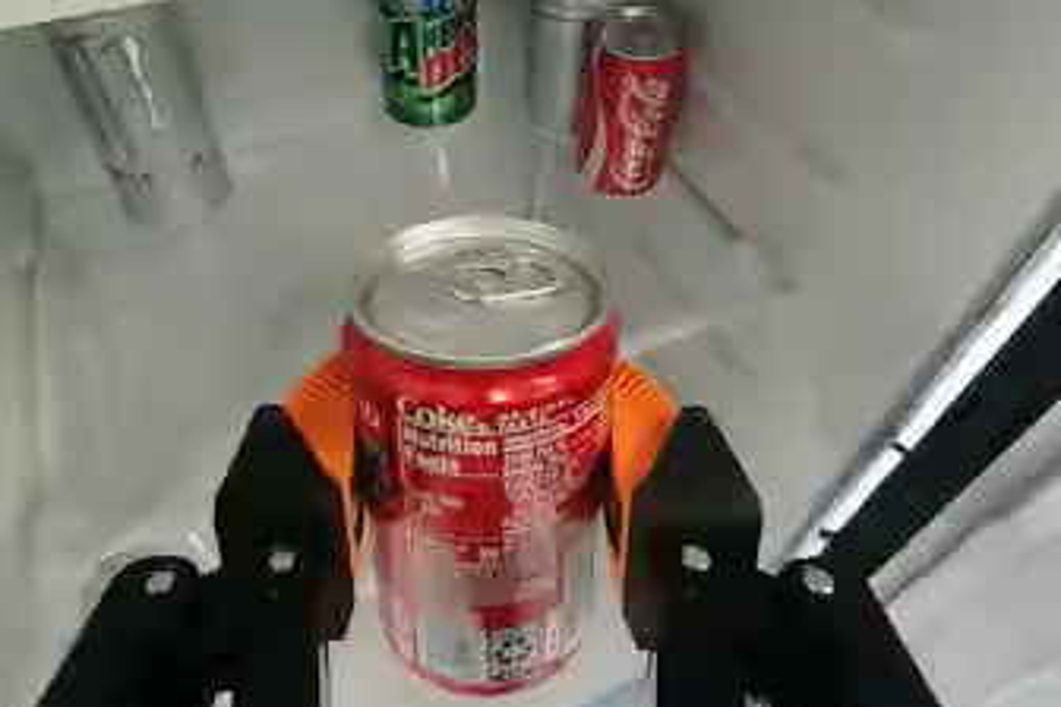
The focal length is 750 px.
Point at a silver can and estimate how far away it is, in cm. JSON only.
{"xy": [573, 11], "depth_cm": 43.3}
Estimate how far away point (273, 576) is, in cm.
12.2
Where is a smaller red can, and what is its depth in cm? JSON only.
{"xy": [633, 105], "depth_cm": 43.2}
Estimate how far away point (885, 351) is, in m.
0.37
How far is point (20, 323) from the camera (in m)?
0.38
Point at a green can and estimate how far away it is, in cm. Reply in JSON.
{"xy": [427, 39], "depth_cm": 46.5}
